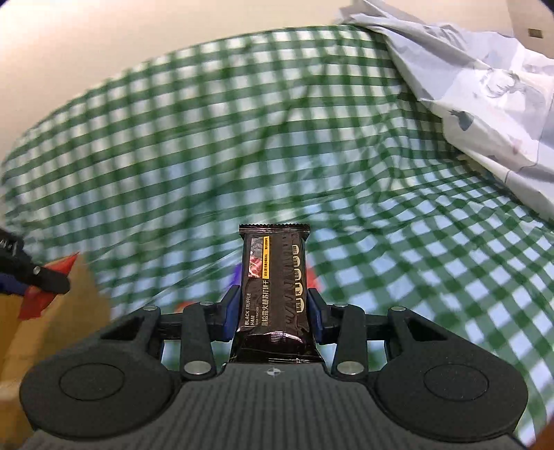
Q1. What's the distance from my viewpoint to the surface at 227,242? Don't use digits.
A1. fifty-one centimetres

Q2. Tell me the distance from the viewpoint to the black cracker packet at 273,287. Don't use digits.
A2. thirteen centimetres

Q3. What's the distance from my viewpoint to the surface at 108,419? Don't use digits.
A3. three centimetres

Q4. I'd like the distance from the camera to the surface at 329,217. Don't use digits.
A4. fifty-one centimetres

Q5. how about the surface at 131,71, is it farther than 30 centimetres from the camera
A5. yes

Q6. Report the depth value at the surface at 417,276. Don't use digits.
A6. thirty-three centimetres

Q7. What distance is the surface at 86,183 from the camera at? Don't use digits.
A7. fifty centimetres

